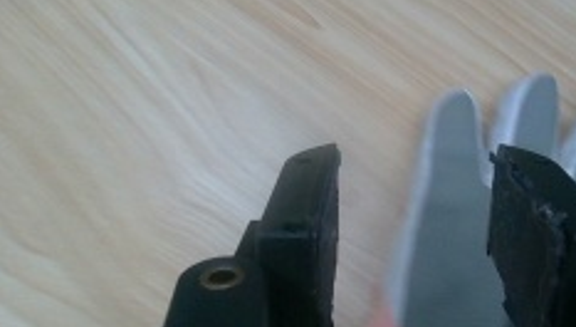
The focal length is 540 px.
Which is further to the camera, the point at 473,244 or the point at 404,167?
the point at 404,167

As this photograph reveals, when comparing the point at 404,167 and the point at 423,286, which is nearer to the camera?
the point at 423,286

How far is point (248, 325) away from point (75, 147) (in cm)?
18.2

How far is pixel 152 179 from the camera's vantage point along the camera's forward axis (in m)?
0.22

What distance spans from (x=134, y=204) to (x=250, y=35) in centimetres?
9.7

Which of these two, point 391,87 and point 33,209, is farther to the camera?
point 391,87

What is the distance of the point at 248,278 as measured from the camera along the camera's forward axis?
0.07 metres

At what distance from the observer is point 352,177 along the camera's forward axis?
0.22 metres

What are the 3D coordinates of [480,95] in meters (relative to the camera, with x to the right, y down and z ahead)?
(0.091, -0.032, 0.243)

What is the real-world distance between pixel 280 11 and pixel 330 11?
0.96 inches

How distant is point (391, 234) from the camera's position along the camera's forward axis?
206 mm

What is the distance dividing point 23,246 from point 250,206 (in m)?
0.08

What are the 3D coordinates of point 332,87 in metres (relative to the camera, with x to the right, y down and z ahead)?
(0.021, -0.034, 0.244)

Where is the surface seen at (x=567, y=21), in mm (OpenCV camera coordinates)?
(149, -76, 269)

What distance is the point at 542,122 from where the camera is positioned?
0.20 m

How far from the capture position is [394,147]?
227 millimetres

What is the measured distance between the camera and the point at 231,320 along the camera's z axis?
0.06m

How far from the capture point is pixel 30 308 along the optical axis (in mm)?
193

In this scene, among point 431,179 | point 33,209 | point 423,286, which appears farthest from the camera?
point 33,209

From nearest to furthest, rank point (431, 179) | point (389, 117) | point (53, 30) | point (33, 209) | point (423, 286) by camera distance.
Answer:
point (423, 286) < point (431, 179) < point (33, 209) < point (389, 117) < point (53, 30)

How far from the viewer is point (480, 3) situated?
0.27m

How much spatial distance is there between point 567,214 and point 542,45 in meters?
0.22

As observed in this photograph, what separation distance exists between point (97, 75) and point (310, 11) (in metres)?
0.10
